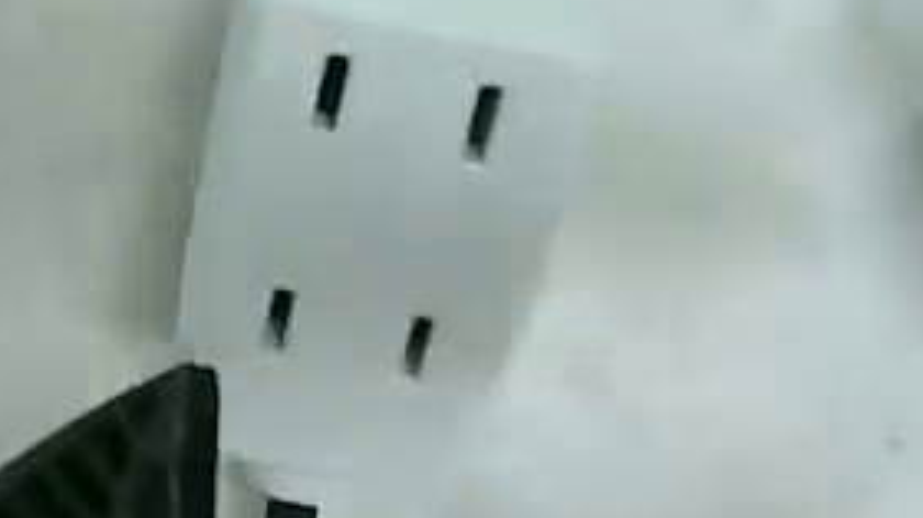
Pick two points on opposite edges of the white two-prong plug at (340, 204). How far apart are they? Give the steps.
True size ≈ 3.3 cm
Edge pixels: (198, 175), (544, 247)
Size in the image = √((544 - 198)² + (247 - 175)²) = 353 px
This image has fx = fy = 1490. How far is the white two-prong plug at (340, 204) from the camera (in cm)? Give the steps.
Distance = focal length · true size / size in the image = 1490 · 3.3 / 353 = 13.9 cm
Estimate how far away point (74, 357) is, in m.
0.161
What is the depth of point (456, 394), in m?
0.150
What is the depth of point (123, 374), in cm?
16.2
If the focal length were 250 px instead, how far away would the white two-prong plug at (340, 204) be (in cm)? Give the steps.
Distance = focal length · true size / size in the image = 250 · 3.3 / 353 = 2.3 cm
